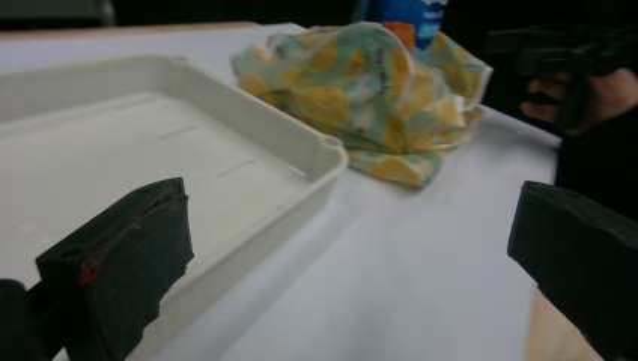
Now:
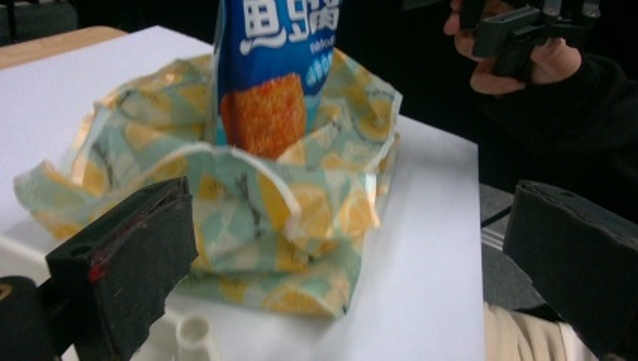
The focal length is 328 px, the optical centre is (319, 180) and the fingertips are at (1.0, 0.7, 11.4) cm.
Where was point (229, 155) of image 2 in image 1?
[376, 29]
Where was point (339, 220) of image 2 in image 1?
[435, 104]
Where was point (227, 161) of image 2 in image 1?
[374, 35]
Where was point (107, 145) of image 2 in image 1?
[286, 46]
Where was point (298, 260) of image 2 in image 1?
[398, 142]
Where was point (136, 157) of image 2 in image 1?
[303, 48]
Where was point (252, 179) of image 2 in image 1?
[387, 50]
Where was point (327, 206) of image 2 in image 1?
[428, 90]
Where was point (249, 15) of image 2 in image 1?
out of view
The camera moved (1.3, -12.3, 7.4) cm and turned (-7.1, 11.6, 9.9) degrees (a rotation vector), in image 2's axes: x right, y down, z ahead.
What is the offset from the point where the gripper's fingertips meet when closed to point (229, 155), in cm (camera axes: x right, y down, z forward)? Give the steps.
Same point in image 1: (376, 29)
Lens distortion: small
Corrected for the turn = (376, 29) rotated by (7.1, -11.6, -9.9) degrees = (279, -25)
Disparity in y = -25 - 155 = -180 px
Pixels from centre = -25 - 180 = -205 px
Depth = (focal length * move down - pixels from centre * move ahead) / disparity = (328 * (-12.3) - (-205) * 7.4) / (-180) = (-4034.4 - (-1517)) / (-180) = -2517.4 / (-180) = 14.0 cm
Right of the camera = (x - centre x) * depth / focal length = (229 - 319) * 14.0 / 328 = -3.8 cm
Down from the camera = (y - centre y) * depth / focal length = (155 - 180) * 14.0 / 328 = -1.1 cm
Offset = (right, down, depth) - fingertips = (-3.8, -1.1, 14.0) - (1.0, 0.7, 11.4) = (-4.8, -1.8, 2.6) cm
Would the fingertips close on that exact spot? no
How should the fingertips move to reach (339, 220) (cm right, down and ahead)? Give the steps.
Same point in image 1: (435, 104)
Lens distortion: small
Corrected for the turn = (435, 104) rotated by (7.1, -11.6, -9.9) degrees = (350, 51)
Disparity in y = 51 - 220 = -169 px
Pixels from centre = 51 - 180 = -129 px
Depth = (focal length * move down - pixels from centre * move ahead) / disparity = (328 * (-12.3) - (-129) * 7.4) / (-169) = (-4034.4 - (-954.6)) / (-169) = -3079.8 / (-169) = 18.2 cm
Right of the camera = (x - centre x) * depth / focal length = (339 - 319) * 18.2 / 328 = 1.1 cm
Down from the camera = (y - centre y) * depth / focal length = (220 - 180) * 18.2 / 328 = 2.2 cm
Offset = (right, down, depth) - fingertips = (1.1, 2.2, 18.2) - (1.0, 0.7, 11.4) = (0.1, 1.5, 6.8) cm
Would the fingertips close on that exact spot? no
